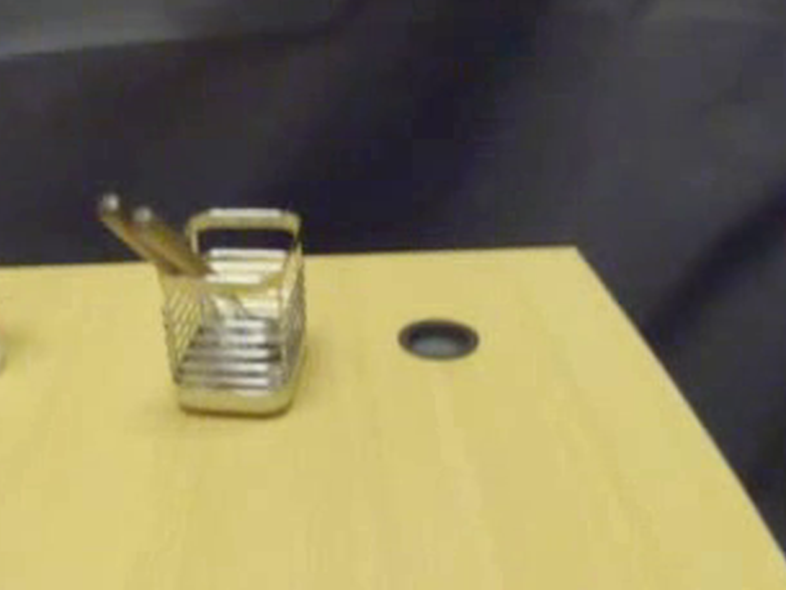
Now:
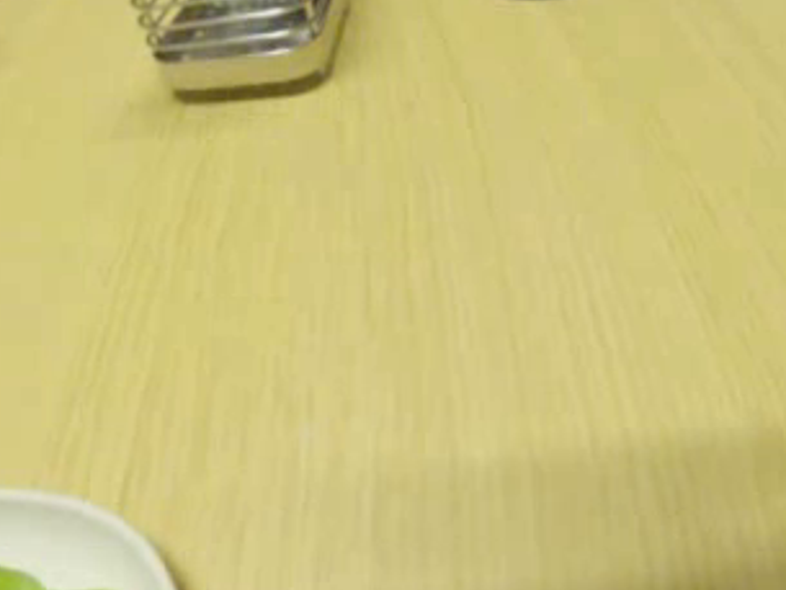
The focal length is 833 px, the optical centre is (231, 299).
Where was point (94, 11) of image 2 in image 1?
[117, 312]
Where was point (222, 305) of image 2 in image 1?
[215, 562]
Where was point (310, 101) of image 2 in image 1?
[274, 428]
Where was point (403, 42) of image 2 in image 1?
[340, 387]
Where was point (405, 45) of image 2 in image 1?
[342, 389]
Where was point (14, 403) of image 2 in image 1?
out of view
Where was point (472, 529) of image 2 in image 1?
out of view
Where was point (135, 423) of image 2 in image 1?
out of view
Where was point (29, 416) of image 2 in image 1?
out of view
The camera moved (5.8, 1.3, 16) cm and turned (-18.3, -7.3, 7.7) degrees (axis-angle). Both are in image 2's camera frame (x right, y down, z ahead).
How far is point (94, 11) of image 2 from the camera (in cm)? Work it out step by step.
In image 1: (117, 312)
Lens distortion: too large to triangulate
Depth ≈ 46.6 cm
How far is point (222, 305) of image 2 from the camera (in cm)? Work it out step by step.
In image 1: (215, 562)
Lens distortion: too large to triangulate
Depth ≈ 25.5 cm
